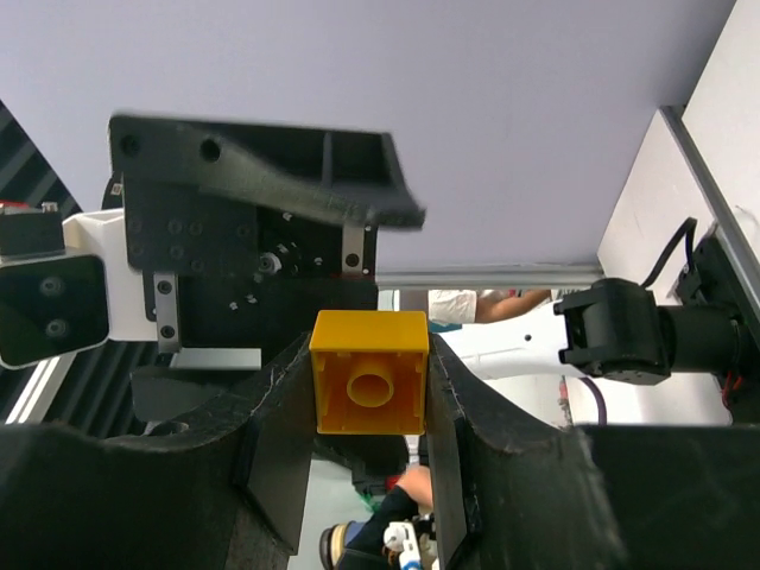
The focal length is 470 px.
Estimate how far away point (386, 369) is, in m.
0.125
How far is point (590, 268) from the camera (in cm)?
79.1
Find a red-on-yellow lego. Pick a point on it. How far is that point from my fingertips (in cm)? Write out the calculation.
Where the fingertips would meet: at (372, 340), depth ≈ 14.9 cm
Red-on-yellow lego: at (368, 353), depth ≈ 12.7 cm
Forward = object depth - fingertip depth = 12.7 - 14.9 = -2.2 cm
Right of the fingertips ≈ 0.0 cm
Down from the fingertips ≈ 0.1 cm
Distance = sqrt(forward^2 + right^2 + down^2) = sqrt((-2.2)^2 + 0.0^2 + 0.1^2) = 2.2 cm
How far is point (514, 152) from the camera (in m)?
0.630
